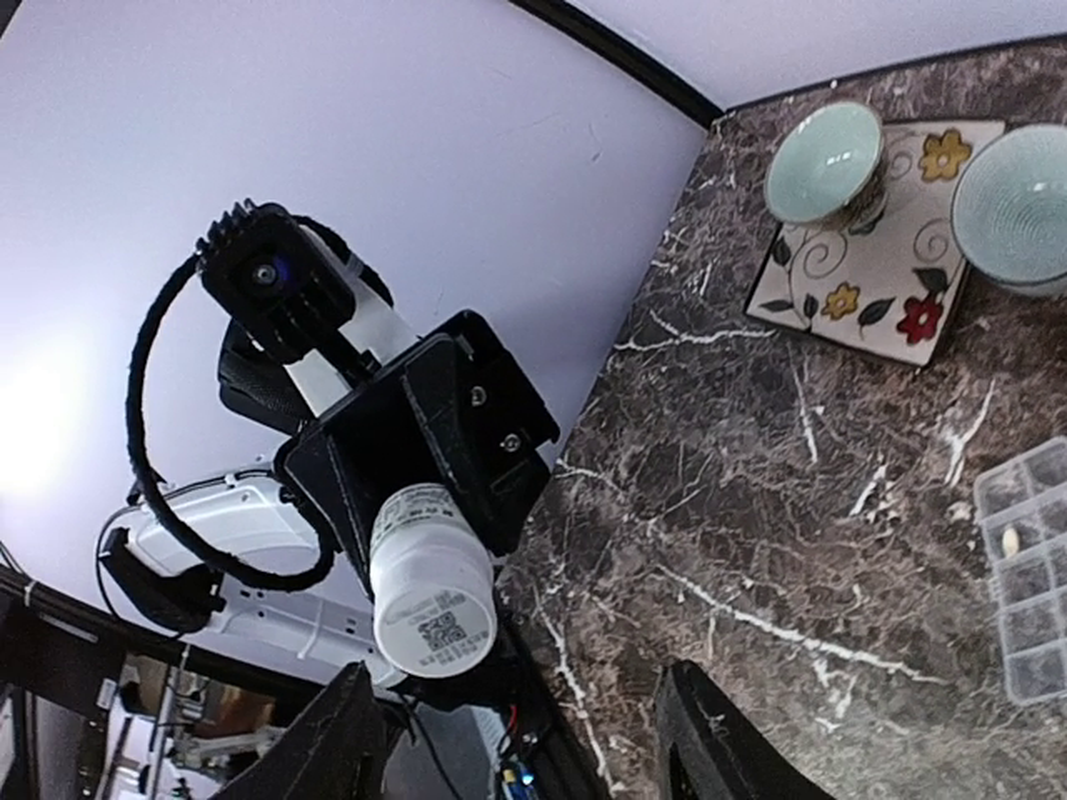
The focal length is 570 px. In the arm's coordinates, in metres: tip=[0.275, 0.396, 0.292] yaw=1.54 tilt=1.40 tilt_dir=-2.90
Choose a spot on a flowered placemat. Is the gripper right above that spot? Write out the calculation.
Flowered placemat: at (872, 287)
Where the gripper would land: (981, 711)
Offset right in the image: about 0.064 m, after correcting for the viewing angle (in raw pixels, the point is left of the landing spot)
Offset up in the image: about 0.291 m
Image right, in the arm's axes = (cos(yaw), sin(yaw)) = (cos(1.54), sin(1.54)) = (0.031, 1.000)
Image up, in the arm's axes = (-sin(yaw), cos(yaw)) = (-1.000, 0.031)
Move = offset right * image right + offset up * image up = 0.064 * (0.031, 1.000) + 0.291 * (-1.000, 0.031) = (-0.289, 0.073) m
Goal = tip + move = (0.275, 0.396) + (-0.289, 0.073) = (-0.014, 0.469) m
Distance to move = sqrt((-0.289)^2 + 0.073^2) = 0.298 m
Lined up (within 0.02 m)? 0.298 >= 0.02, so no
